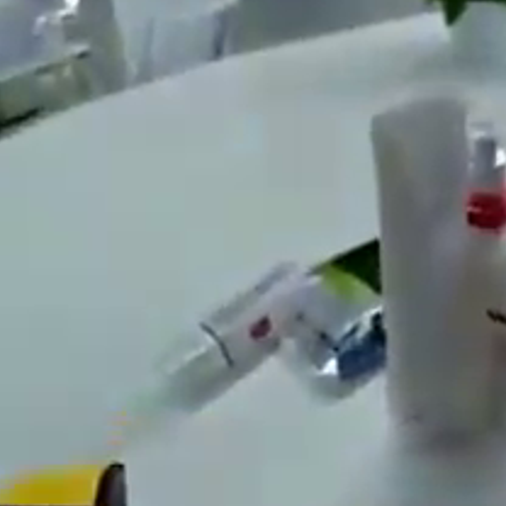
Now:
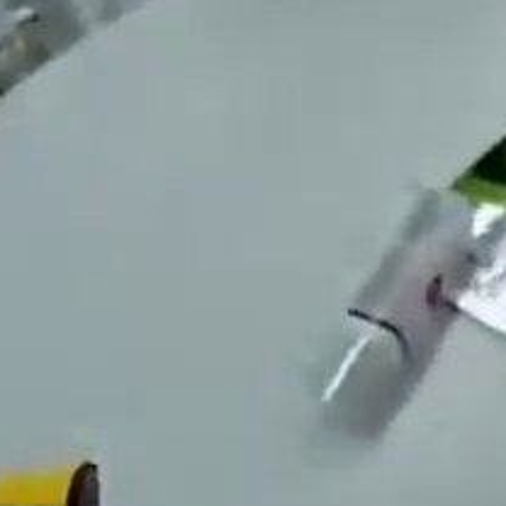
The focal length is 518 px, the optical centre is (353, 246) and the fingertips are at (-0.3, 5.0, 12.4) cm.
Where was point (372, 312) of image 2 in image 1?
[215, 330]
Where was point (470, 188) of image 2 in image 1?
[324, 272]
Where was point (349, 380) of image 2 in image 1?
[184, 371]
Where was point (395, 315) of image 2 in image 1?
[227, 336]
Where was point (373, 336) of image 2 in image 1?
[210, 347]
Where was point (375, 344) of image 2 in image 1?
[211, 352]
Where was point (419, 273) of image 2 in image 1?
[255, 315]
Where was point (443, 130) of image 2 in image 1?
[347, 222]
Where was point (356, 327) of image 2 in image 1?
[201, 337]
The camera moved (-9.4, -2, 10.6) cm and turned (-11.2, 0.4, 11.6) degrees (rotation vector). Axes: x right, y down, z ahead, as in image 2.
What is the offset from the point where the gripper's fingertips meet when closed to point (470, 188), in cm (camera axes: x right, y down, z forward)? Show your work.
In image 1: (324, 272)
Lens distortion: small
Without the rotation = (324, 272) rotated by (11.2, -0.4, -11.6) degrees = (316, 177)
Shift in x = 316 - 470 = -154 px
Pixels from centre = 316 - 353 = -37 px
Depth = (focal length * move right - pixels from centre * move ahead) / shift = (518 * (-9.4) - (-37) * 10.6) / (-154) = (-4869.2 - (-392.2)) / (-154) = -4477 / (-154) = 29.1 cm
Right of the camera = (x - centre x) * depth / focal length = (470 - 353) * 29.1 / 518 = 6.6 cm
Down from the camera = (y - centre y) * depth / focal length = (188 - 246) * 29.1 / 518 = -3.3 cm
Offset = (right, down, depth) - fingertips = (6.6, -3.3, 29.1) - (-0.3, 5.0, 12.4) = (6.9, -8.3, 16.7) cm
Between the fingers? no
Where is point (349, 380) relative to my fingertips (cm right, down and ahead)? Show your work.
In image 1: (184, 371)
Lens distortion: too large to triangulate
Depth by eye: about 20.7 cm
Right of the camera: about -0.2 cm
Down from the camera: about 5.5 cm
Offset = (right, down, depth) - fingertips = (-0.2, 5.5, 20.7) - (-0.3, 5.0, 12.4) = (0.1, 0.5, 8.3) cm
Between the fingers? no
